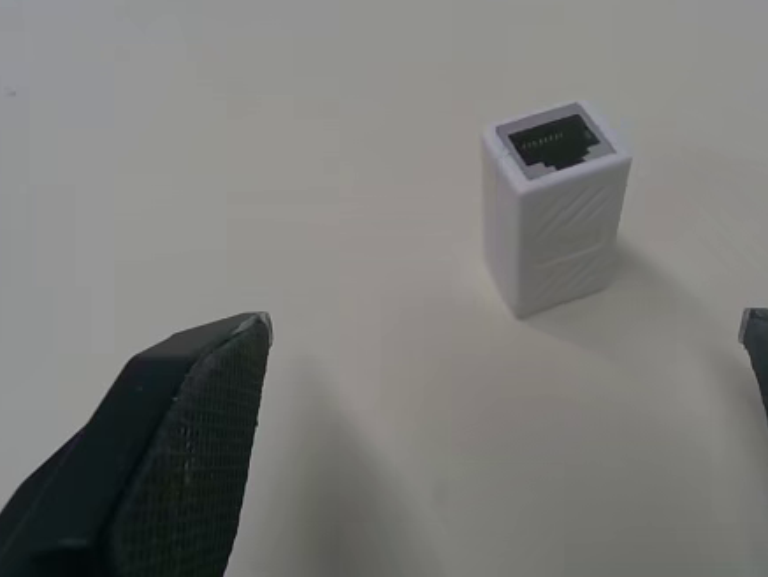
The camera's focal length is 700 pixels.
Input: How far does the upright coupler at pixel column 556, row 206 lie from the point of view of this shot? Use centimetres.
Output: I'd estimate 10cm.
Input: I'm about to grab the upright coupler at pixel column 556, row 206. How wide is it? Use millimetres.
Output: 22mm or so.
